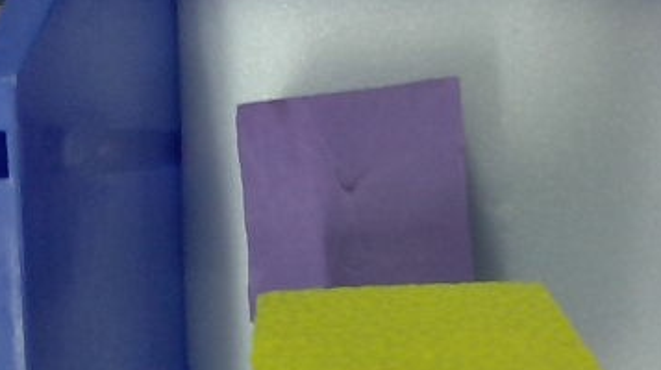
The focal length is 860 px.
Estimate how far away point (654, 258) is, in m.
0.273
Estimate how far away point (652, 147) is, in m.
0.271
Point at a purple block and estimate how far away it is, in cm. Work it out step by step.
Location: (356, 202)
Edges: (244, 207), (466, 178)
Apparent size = √((466 - 244)² + (207 - 178)²) = 224 px
True size ≈ 5.8 cm
Depth = focal length × true size / apparent size = 860 × 5.8 / 224 = 22.3 cm
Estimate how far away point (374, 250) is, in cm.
22.3
